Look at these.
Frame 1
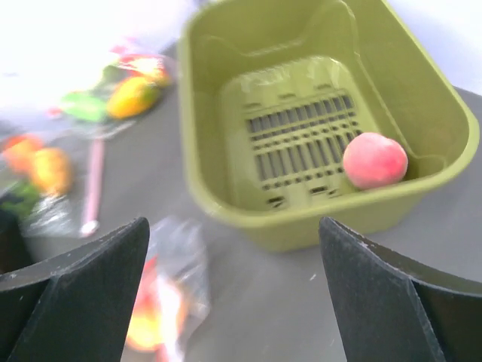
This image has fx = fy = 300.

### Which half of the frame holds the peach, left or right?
right

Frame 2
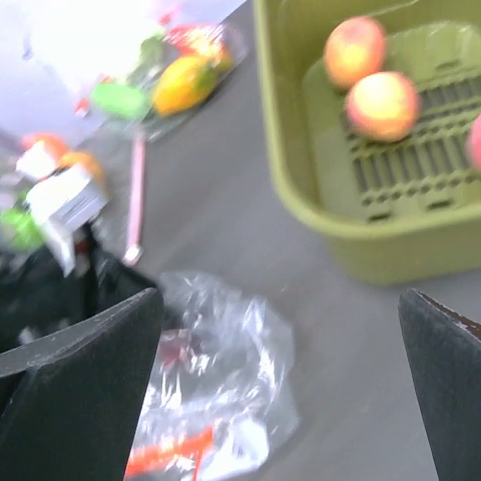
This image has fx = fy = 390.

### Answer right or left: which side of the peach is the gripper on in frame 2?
left

